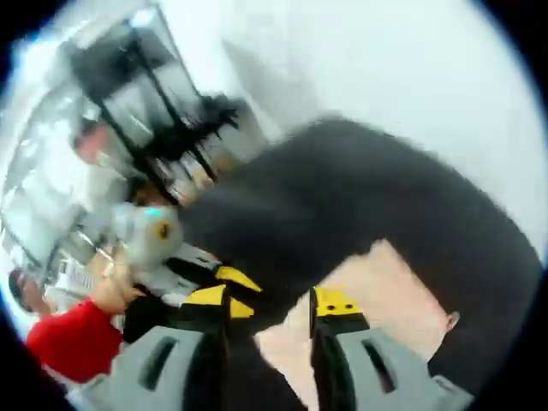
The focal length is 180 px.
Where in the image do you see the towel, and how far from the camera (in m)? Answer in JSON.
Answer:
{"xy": [385, 295], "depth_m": 0.186}

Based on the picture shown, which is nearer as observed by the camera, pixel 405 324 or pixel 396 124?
pixel 405 324

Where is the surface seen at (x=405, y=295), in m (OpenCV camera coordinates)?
(0.180, 0.124, 0.173)

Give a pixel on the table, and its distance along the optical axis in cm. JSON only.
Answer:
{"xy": [360, 197], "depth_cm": 30.6}

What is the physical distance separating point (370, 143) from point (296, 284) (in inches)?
15.07

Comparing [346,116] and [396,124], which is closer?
[396,124]

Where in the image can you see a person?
(26,291)

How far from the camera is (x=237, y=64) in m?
0.77

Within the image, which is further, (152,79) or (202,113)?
(202,113)

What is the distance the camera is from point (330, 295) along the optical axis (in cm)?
9.0

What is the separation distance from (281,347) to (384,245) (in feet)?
0.68

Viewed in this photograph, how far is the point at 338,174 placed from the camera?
35.7cm

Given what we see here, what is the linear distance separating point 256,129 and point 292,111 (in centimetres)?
46.9

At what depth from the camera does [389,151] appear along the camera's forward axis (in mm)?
361

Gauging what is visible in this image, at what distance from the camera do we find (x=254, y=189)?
39.9 cm

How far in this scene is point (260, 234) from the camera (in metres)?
0.31

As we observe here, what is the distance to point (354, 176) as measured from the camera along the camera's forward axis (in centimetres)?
34.2

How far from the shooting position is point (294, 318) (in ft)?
0.67

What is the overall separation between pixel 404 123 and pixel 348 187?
27.1 centimetres

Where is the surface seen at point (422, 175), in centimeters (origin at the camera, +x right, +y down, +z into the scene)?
(32.2, -6.3, 28.6)
